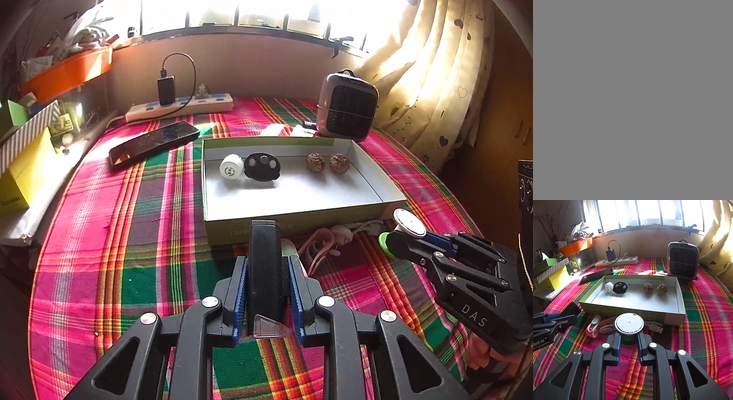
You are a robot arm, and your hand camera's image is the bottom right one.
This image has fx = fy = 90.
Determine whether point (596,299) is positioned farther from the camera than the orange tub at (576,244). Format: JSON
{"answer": false}
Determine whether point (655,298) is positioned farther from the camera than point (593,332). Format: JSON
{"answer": true}
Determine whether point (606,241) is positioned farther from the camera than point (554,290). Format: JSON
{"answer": true}
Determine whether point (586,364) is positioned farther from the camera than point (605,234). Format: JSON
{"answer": false}
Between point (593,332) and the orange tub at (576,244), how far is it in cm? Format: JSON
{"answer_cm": 57.2}
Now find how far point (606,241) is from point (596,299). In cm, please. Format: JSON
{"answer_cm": 52.8}
